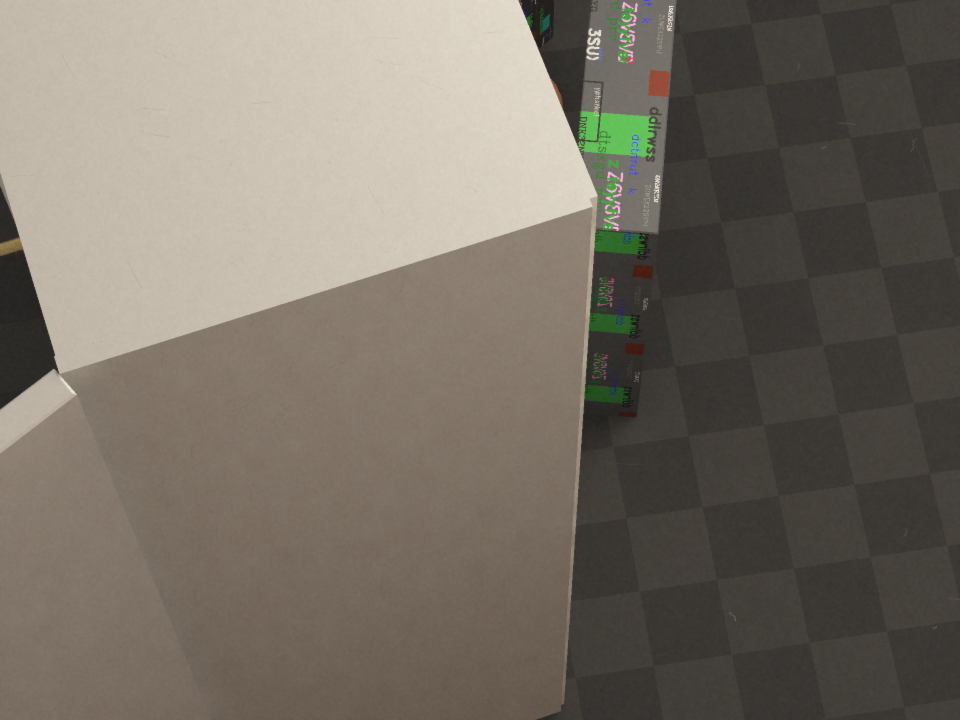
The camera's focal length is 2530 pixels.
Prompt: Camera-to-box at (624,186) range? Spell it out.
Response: One hundred forty-six centimetres.

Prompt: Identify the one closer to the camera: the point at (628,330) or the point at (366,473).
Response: The point at (366,473).

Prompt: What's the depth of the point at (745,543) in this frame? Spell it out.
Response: One hundred sixty-six centimetres.

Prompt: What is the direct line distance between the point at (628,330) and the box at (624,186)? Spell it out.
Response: Fourteen centimetres.

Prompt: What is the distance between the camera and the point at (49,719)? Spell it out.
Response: One hundred eighteen centimetres.

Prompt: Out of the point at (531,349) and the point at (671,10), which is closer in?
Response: The point at (531,349).

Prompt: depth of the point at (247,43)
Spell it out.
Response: One hundred centimetres.

